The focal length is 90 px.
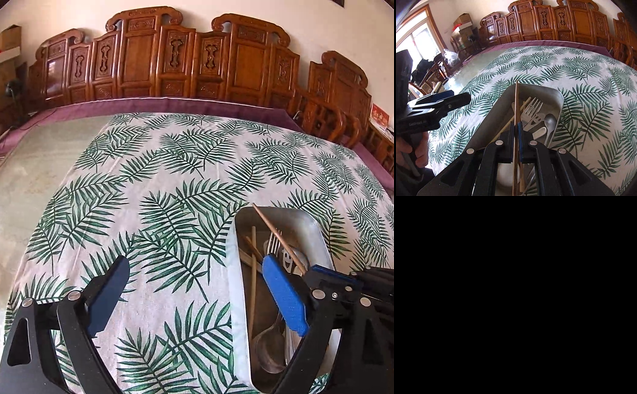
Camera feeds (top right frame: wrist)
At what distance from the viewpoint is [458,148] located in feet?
0.629

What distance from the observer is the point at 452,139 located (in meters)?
0.219

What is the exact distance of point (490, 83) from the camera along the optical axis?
34.4cm

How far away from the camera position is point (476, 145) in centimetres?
14.9

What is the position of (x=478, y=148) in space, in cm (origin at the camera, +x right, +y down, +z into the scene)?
(-7.2, 9.0, 15.3)

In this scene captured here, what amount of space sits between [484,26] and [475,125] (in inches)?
72.37

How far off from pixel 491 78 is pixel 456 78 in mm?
397

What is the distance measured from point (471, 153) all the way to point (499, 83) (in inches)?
11.35

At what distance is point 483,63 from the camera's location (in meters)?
0.533

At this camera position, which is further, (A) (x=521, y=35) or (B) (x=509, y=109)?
(A) (x=521, y=35)

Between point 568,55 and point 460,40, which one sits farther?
point 460,40

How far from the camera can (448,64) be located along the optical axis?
1310 mm

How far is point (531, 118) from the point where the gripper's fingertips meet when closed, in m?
0.062

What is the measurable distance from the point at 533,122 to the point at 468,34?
6.604ft

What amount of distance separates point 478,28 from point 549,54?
1.815 m

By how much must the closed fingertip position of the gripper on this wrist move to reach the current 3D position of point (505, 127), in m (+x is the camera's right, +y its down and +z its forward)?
(-0.023, 0.018, 0.060)

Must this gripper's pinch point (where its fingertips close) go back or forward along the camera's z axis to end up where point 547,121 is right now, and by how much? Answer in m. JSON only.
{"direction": "forward", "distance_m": 0.038}

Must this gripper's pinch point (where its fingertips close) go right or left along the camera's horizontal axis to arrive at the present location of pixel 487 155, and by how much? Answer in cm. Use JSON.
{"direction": "left", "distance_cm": 2.4}

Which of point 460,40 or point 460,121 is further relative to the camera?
point 460,40

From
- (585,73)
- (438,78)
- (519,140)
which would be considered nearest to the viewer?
(519,140)

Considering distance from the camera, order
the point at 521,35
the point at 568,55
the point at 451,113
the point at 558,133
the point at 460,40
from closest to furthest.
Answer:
the point at 558,133 → the point at 451,113 → the point at 568,55 → the point at 521,35 → the point at 460,40

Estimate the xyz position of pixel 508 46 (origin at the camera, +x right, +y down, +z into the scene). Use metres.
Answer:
(-0.096, -0.715, 1.053)

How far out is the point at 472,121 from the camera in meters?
0.243

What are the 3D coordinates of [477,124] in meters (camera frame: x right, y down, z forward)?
(-0.104, 0.062, 0.231)

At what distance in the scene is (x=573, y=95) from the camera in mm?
203

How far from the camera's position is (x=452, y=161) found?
166 mm

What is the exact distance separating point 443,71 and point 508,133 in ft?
5.306
